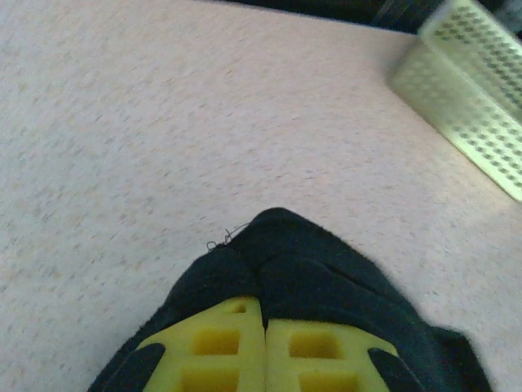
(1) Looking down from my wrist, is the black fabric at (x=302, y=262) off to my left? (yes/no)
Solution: No.
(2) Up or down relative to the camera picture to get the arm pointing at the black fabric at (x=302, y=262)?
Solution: up
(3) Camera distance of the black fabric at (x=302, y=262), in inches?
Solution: 3.6
